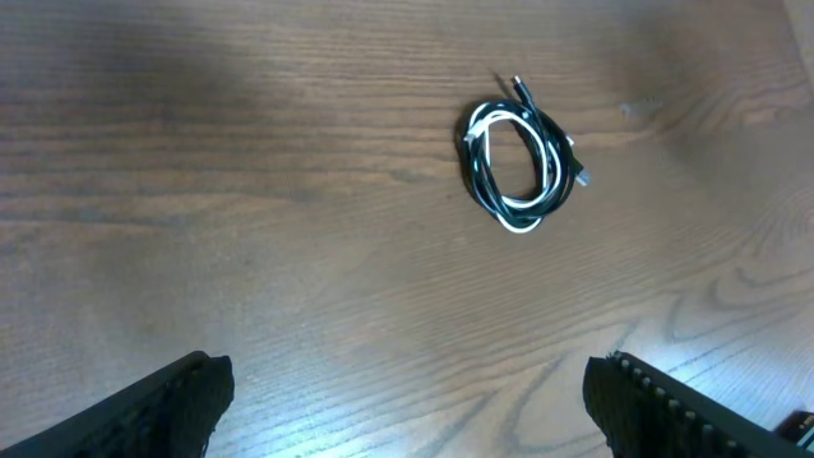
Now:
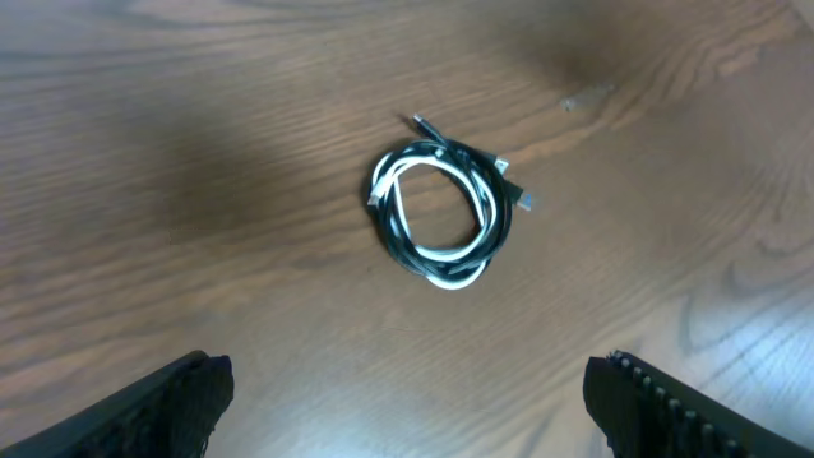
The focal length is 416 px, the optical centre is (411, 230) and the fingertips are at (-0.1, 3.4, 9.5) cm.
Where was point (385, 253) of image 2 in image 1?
[464, 187]
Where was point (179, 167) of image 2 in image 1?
[310, 58]
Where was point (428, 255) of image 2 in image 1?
[501, 198]
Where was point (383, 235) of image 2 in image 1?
[469, 171]
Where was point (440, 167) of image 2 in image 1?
[525, 128]
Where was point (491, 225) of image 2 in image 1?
[553, 189]
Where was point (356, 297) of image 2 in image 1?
[435, 217]
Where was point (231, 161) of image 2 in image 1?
[356, 67]
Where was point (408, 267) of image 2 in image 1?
[485, 203]
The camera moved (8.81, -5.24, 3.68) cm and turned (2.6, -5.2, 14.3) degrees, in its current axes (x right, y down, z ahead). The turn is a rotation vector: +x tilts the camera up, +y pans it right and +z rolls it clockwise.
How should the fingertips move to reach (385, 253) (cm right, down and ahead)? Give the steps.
Same point in image 1: (464, 187)
Lens distortion: small
With the camera's turn undone = (464, 187) rotated by (-2.6, 5.2, -14.3) degrees = (492, 189)
Shift in x = 492 - 385 = 107 px
Pixels from centre = 492 - 411 = 81 px
Depth = (focal length * move right - pixels from centre * move ahead) / shift = (416 * 8.81 - 81 * 3.68) / 107 = (3664.96 - 298.08) / 107 = 3366.88 / 107 = 31.5 cm
Right of the camera = (x - centre x) * depth / focal length = (385 - 411) * 31.5 / 416 = -2.0 cm
Down from the camera = (y - centre y) * depth / focal length = (253 - 230) * 31.5 / 416 = 1.7 cm
Offset = (right, down, depth) - fingertips = (-2.0, 1.7, 31.5) - (-0.1, 3.4, 9.5) = (-1.9, -1.7, 22.0) cm
Between the fingers? no
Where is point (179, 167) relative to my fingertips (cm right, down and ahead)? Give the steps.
Same point in image 1: (310, 58)
Lens distortion: small
With the camera's turn undone = (310, 58) rotated by (-2.6, 5.2, -14.3) degrees = (315, 107)
Shift in x = 315 - 179 = 136 px
Pixels from centre = 315 - 411 = -96 px
Depth = (focal length * move right - pixels from centre * move ahead) / shift = (416 * 8.81 - (-96) * 3.68) / 136 = (3664.96 - (-353.28)) / 136 = 4018.24 / 136 = 29.5 cm
Right of the camera ~ -16.6 cm
Down from the camera ~ -4.5 cm
Offset = (right, down, depth) - fingertips = (-16.6, -4.5, 29.5) - (-0.1, 3.4, 9.5) = (-16.5, -7.9, 20.0) cm
Between the fingers? no
